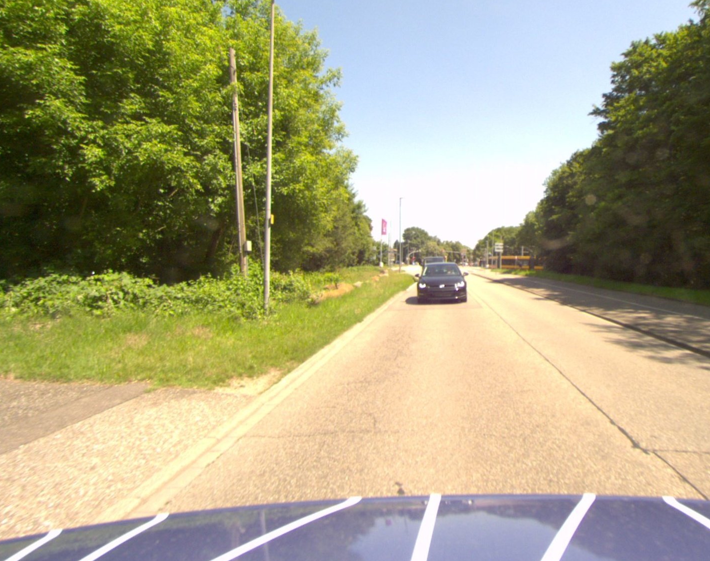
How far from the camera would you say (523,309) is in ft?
50.0

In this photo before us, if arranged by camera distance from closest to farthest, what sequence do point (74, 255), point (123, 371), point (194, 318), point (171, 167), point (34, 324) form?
point (123, 371)
point (34, 324)
point (194, 318)
point (171, 167)
point (74, 255)

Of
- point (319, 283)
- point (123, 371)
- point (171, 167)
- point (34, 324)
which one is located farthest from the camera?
point (319, 283)

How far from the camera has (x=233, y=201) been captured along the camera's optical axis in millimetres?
12955

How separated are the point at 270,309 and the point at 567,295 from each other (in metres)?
15.9

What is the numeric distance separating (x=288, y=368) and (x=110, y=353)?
2.53 metres

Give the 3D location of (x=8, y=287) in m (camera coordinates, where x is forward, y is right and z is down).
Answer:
(10.57, -6.75, 0.11)

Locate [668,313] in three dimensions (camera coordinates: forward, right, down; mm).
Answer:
(13295, 10245, 1118)

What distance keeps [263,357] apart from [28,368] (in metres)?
2.81

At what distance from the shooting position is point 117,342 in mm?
7771

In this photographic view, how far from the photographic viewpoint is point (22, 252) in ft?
41.8

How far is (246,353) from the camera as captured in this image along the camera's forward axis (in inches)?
307

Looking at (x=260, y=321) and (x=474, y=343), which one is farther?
(x=260, y=321)

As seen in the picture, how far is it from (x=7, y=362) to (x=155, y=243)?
7.12m

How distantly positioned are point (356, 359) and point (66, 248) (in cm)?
924

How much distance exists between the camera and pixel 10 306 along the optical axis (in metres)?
9.06

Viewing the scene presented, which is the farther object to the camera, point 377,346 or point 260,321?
point 260,321

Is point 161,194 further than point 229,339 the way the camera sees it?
Yes

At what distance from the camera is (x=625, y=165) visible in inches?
1035

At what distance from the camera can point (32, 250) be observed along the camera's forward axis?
14.6 m

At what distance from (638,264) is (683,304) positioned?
17.5 meters

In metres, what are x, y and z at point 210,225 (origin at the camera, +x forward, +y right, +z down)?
(13.41, -3.79, -1.53)

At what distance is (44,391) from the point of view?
597cm
